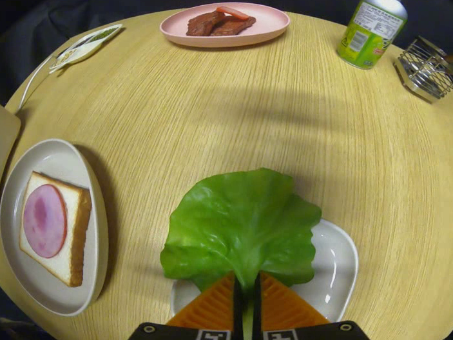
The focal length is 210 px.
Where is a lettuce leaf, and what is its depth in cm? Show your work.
Location: (243, 226)
Edge pixels: (168, 228), (311, 230)
Size in pixels = sqrt((311 - 168)**2 + (230 - 228)**2) = 143 px
True size ~ 10.4 cm
Depth = focal length * true size / size in pixels = 210 * 10.4 / 143 = 15.3 cm
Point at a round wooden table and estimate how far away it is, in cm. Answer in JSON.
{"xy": [231, 124], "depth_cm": 18.6}
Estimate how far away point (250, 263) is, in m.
0.14
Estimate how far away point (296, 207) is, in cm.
15.0
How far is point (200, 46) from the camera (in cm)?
20.6
